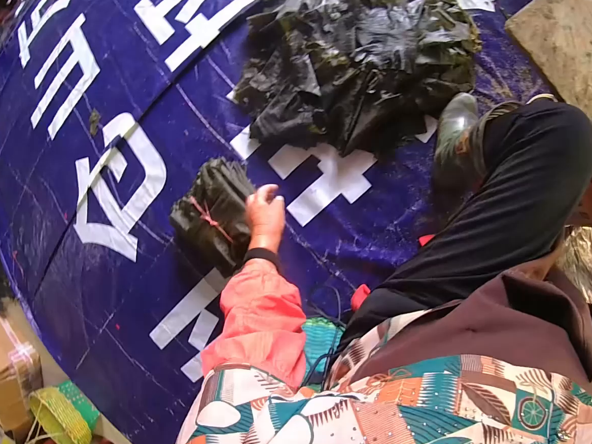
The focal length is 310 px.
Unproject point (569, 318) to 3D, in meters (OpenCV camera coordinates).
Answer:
(0.242, 0.093, 0.190)

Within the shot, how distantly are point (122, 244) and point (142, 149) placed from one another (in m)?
0.287

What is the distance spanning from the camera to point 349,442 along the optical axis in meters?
0.136

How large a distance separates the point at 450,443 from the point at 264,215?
0.449 metres

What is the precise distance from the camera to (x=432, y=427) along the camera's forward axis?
0.432 feet

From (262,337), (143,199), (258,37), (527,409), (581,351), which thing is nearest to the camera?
(527,409)

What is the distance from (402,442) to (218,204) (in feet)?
2.018

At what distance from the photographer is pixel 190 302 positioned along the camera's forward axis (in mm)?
818

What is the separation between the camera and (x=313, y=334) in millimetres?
677

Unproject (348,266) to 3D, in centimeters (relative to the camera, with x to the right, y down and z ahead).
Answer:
(12.5, 10.7, 73.8)

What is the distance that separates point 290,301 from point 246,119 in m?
0.509

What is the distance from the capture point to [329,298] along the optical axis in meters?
0.749

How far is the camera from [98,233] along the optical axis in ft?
2.800

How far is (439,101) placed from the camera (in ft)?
2.103

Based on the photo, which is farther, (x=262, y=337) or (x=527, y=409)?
(x=262, y=337)

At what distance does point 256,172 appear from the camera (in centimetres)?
75.8

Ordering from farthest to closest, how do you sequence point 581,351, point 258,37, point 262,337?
point 258,37
point 262,337
point 581,351

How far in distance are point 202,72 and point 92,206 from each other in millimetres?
541

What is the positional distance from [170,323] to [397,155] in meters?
0.778

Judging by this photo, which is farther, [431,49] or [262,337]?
[431,49]

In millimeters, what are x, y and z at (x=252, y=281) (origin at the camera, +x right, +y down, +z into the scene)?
(-62, 83, 432)

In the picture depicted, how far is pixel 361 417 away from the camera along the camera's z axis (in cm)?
14.9
